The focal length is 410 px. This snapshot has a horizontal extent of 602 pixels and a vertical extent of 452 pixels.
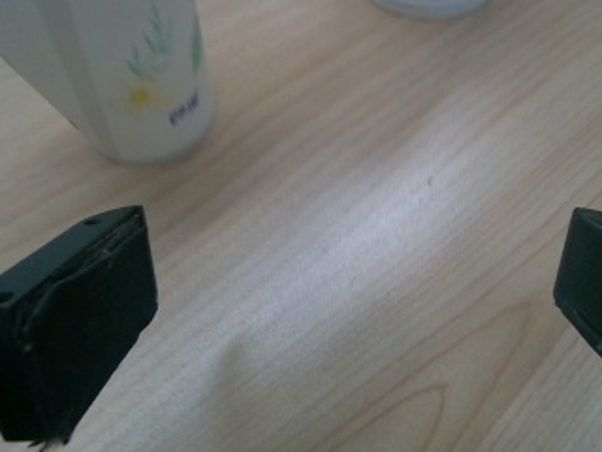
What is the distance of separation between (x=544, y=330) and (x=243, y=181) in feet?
0.38

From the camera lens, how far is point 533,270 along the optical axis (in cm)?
13.3

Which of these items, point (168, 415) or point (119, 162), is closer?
point (168, 415)

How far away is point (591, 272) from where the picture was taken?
0.08 metres

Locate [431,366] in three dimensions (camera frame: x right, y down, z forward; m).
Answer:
(0.040, 0.043, 0.121)

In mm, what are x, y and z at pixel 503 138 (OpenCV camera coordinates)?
(82, -36, 160)

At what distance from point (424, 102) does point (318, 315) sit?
0.336ft

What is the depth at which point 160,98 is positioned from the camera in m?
0.14

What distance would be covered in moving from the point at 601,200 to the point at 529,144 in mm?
34

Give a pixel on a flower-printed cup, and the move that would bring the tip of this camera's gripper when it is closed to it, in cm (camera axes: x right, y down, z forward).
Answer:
(121, 78), offset (-7.1, -4.6, 1.5)

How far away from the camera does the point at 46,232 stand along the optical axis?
154 mm

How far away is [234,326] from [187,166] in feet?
0.22

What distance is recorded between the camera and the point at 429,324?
0.417 ft

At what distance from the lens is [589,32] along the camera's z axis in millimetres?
187

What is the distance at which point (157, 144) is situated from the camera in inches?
6.13

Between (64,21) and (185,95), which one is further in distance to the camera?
(185,95)

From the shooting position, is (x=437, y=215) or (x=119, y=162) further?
(x=119, y=162)

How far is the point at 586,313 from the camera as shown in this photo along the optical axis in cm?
7.9
